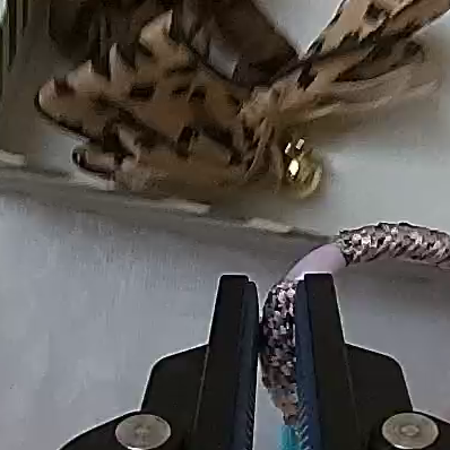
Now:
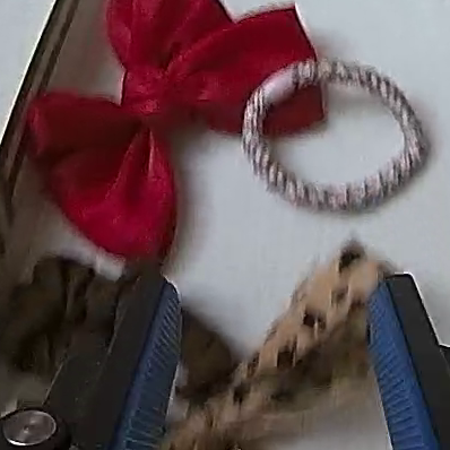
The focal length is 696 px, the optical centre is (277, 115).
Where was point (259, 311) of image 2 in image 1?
[305, 20]
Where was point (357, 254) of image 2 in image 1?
out of view
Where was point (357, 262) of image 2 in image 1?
out of view
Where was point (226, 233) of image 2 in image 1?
out of view
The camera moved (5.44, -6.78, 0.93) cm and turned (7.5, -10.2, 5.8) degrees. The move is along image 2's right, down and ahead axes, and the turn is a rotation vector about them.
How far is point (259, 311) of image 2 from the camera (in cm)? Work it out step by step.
Match in image 1: (305, 20)
Lens distortion: too large to triangulate
Estimated depth ≈ 21.9 cm
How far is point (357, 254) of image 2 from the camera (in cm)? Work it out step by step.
Match in image 1: out of view, so can't triangulate
Estimated depth ≈ 19.6 cm
